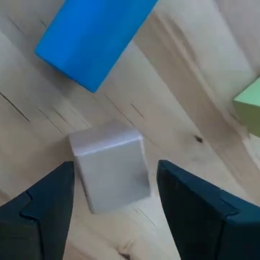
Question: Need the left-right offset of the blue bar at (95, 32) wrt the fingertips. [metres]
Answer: About 0.011 m left.

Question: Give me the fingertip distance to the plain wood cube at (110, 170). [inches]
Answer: I'd put it at 0.5 in.

